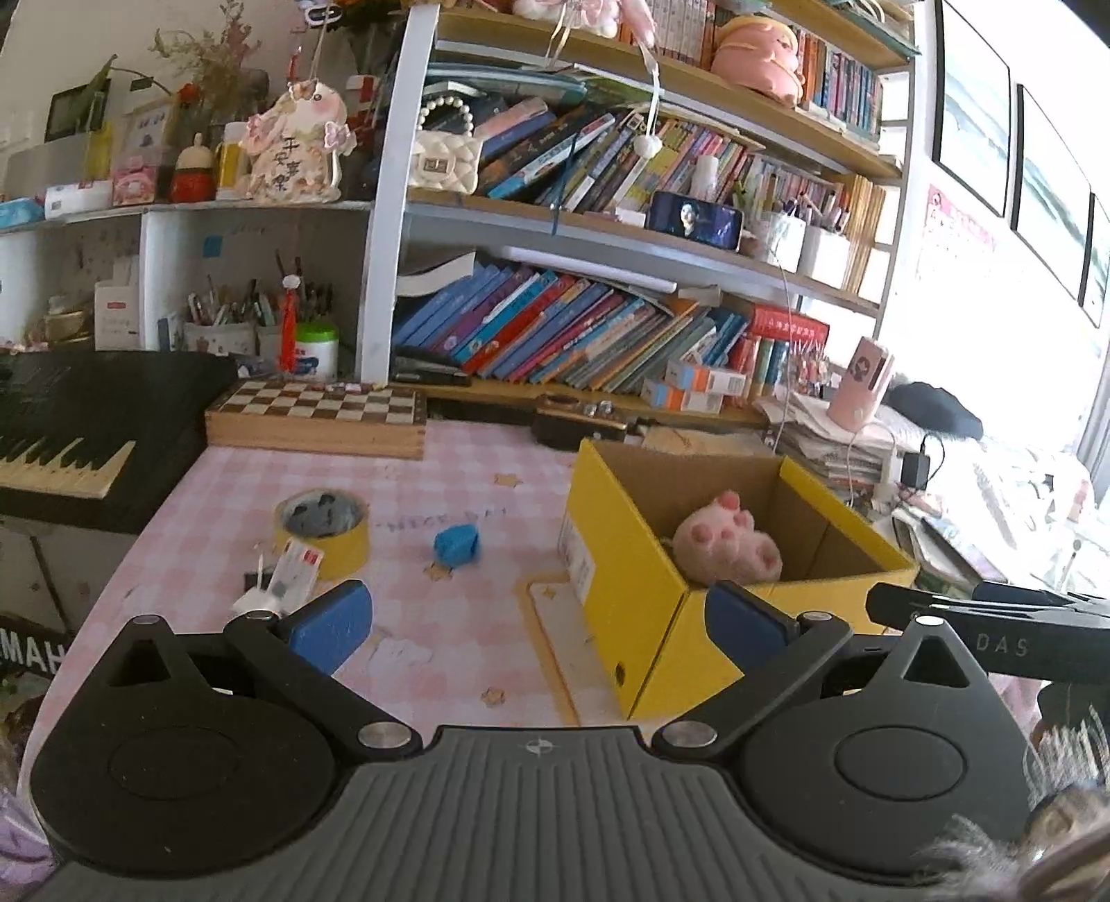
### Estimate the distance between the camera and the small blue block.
The small blue block appears at a camera distance of 0.441 metres.

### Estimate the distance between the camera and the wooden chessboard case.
The wooden chessboard case appears at a camera distance of 0.579 metres.

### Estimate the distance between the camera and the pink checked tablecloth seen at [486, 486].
The pink checked tablecloth appears at a camera distance of 0.593 metres.

